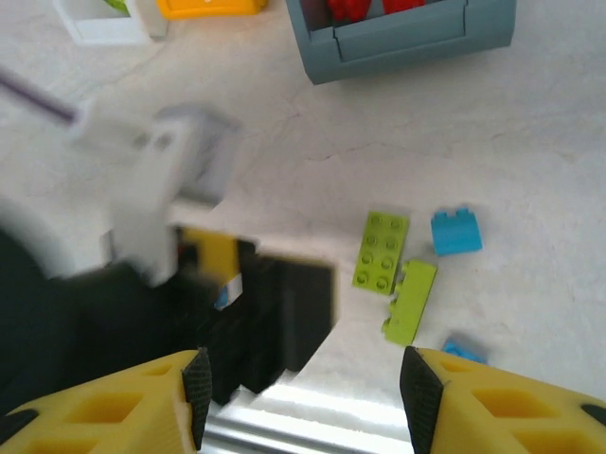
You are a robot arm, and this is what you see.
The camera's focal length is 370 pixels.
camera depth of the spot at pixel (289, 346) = 17.3 centimetres
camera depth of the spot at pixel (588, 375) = 25.2 centimetres
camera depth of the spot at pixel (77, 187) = 46.3 centimetres
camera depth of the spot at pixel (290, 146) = 35.7 centimetres
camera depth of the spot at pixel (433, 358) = 8.1 centimetres
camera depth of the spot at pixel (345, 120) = 33.8 centimetres
